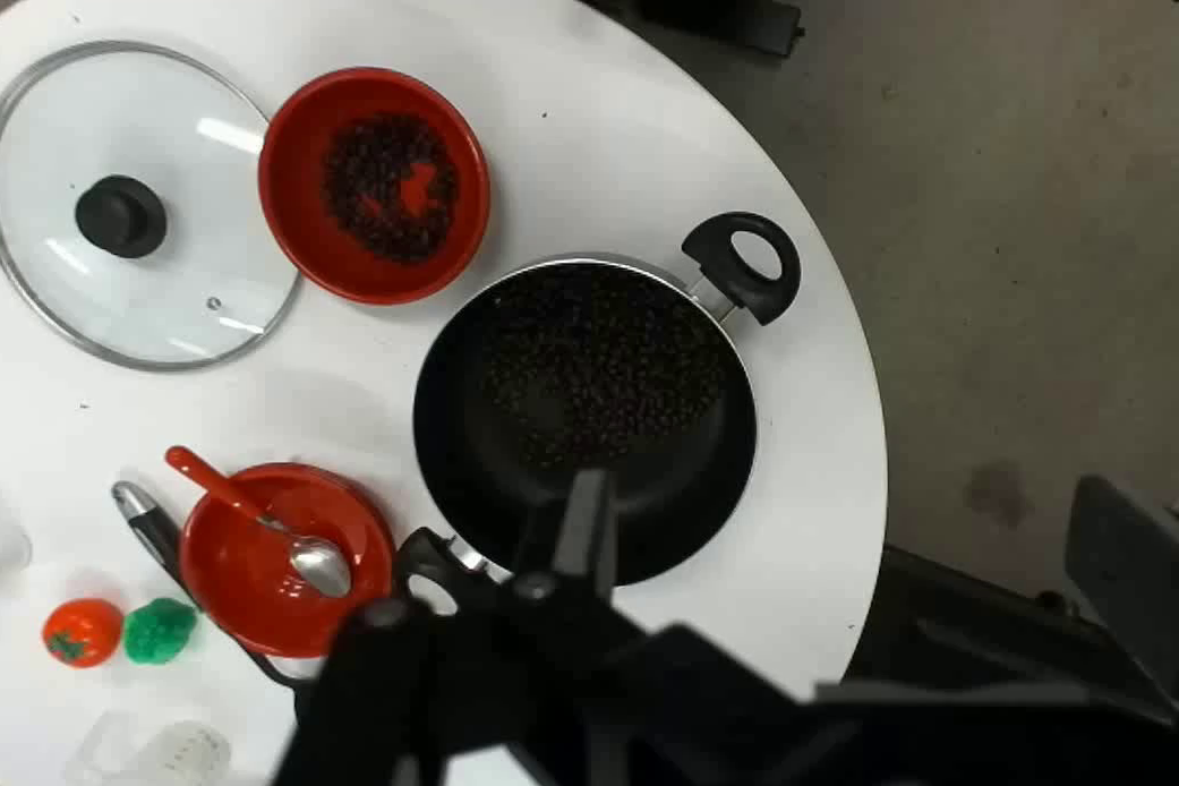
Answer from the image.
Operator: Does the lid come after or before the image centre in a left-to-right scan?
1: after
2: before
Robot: 2
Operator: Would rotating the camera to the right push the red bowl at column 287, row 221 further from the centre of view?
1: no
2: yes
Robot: 2
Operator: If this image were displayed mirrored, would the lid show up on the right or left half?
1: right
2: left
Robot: 1
